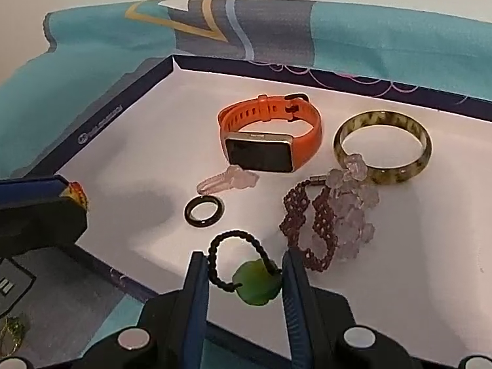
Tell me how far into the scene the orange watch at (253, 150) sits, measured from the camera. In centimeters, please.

Somewhere near 23.9 cm.

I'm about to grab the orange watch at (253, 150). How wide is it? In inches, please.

2.4 in or so.

